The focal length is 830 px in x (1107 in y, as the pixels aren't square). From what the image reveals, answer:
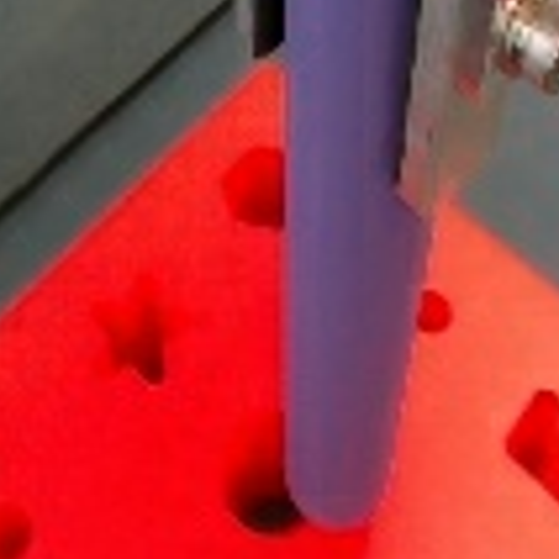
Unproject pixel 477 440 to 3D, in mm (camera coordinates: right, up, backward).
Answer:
(67, -41, -280)

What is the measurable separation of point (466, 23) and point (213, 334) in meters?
0.200

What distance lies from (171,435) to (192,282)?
49 mm

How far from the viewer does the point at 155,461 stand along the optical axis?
0.279 metres

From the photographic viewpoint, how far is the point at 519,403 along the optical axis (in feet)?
0.939

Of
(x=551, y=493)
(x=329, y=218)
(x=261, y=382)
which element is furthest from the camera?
(x=261, y=382)

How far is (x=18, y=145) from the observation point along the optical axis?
398 mm

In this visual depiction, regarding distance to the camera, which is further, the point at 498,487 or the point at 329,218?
the point at 498,487

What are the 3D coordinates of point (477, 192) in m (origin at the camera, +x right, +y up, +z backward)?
(0.096, 0.032, -0.396)

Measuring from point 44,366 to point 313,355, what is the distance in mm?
142

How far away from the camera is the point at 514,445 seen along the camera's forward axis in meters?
0.298

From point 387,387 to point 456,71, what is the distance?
0.294ft

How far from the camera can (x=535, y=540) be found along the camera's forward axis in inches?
10.36

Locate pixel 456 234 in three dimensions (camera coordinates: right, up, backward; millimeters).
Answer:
(69, 13, -321)

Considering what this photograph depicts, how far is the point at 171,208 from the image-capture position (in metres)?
0.331

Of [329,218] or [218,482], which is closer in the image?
[329,218]

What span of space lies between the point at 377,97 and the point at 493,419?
17.0cm

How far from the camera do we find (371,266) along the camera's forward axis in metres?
0.164

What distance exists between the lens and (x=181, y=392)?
292 mm

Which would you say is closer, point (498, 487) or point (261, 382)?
point (498, 487)

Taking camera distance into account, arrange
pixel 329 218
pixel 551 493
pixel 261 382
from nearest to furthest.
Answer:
pixel 329 218
pixel 551 493
pixel 261 382

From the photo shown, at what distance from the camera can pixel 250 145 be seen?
0.345 metres

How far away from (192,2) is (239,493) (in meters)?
0.225
